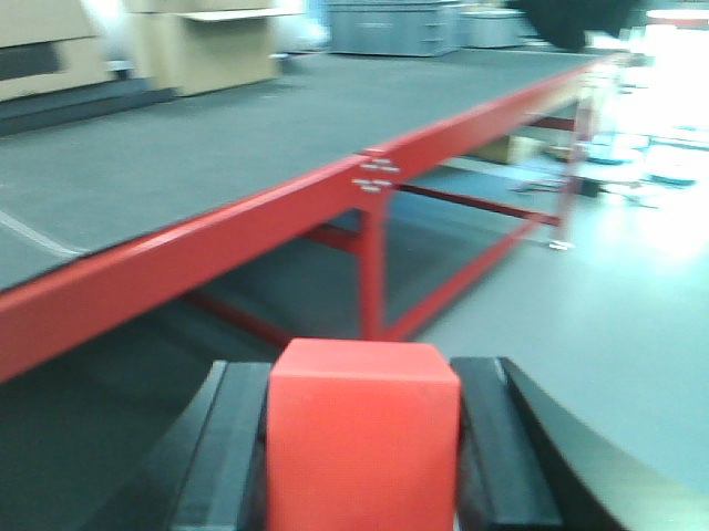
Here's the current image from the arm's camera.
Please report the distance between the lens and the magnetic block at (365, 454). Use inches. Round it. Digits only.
4

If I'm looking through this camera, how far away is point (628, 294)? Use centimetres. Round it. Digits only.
197

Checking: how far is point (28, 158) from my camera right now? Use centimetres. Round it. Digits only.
118

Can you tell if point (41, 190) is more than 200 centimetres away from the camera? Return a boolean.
false

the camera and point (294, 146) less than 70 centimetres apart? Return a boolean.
false

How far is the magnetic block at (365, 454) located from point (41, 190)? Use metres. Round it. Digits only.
1.08

